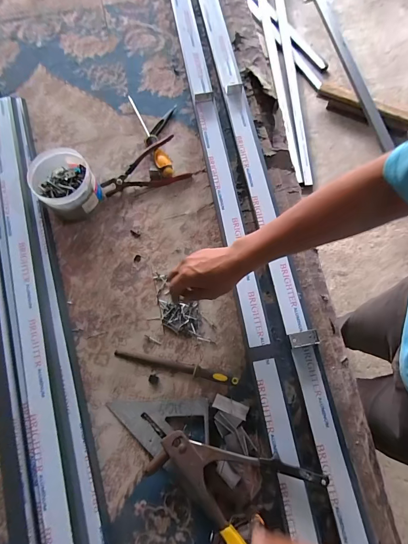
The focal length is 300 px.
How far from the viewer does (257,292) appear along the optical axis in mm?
554

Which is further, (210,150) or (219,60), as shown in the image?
(219,60)

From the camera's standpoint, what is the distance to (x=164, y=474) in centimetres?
49.2

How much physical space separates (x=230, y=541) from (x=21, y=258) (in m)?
0.57

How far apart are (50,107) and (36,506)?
2.721 feet

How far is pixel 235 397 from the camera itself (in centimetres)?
52.2

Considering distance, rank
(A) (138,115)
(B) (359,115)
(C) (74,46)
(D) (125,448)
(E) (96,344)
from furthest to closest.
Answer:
1. (B) (359,115)
2. (C) (74,46)
3. (A) (138,115)
4. (E) (96,344)
5. (D) (125,448)

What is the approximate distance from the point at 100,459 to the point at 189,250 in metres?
0.41

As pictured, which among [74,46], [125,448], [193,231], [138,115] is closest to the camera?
[125,448]

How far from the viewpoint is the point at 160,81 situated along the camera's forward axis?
0.78 metres

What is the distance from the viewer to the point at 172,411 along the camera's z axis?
1.687 ft

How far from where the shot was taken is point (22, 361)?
1.665 ft

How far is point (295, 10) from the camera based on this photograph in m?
2.08

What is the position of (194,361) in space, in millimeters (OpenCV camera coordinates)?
(-17, 165, 546)

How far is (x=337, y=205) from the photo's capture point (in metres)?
0.39

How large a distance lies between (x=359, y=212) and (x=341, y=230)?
0.03 metres

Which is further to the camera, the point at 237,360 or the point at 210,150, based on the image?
the point at 210,150

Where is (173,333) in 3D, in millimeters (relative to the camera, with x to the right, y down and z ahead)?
(-57, 116, 565)

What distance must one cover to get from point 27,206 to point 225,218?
1.303 feet

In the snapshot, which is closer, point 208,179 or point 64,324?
point 64,324

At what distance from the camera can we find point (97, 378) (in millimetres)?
539

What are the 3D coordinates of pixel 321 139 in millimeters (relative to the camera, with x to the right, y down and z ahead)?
(636, -714, 1661)

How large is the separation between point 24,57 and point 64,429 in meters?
0.92
